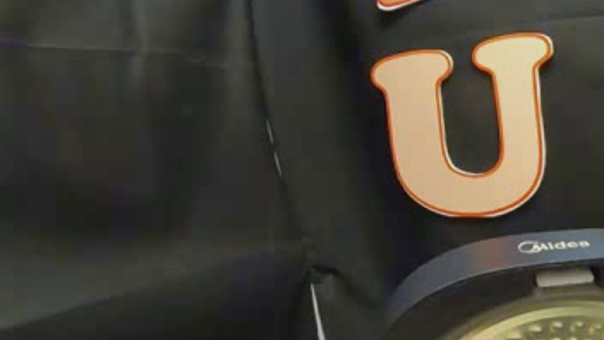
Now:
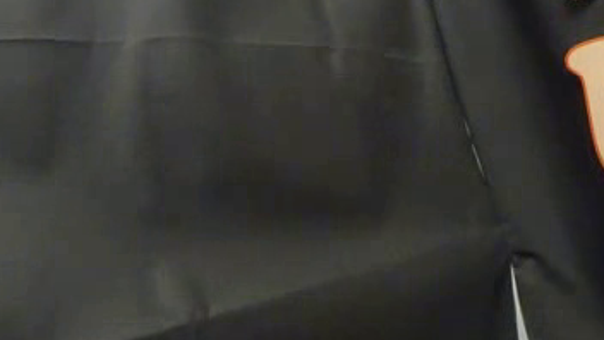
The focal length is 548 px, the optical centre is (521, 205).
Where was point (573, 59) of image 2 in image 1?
[379, 73]
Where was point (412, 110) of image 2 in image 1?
[213, 119]
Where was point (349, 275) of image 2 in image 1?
[136, 291]
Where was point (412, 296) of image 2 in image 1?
[202, 313]
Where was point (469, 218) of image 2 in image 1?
[265, 232]
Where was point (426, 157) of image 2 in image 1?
[223, 168]
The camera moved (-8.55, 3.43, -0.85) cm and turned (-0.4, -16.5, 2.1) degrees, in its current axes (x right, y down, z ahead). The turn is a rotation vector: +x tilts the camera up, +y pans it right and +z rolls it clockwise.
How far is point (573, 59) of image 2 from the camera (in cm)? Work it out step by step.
In image 1: (379, 73)
Lens distortion: too large to triangulate
Depth by eye: about 96.1 cm
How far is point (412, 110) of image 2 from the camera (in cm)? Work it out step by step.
In image 1: (213, 119)
Lens distortion: too large to triangulate
Depth by eye: about 97.4 cm
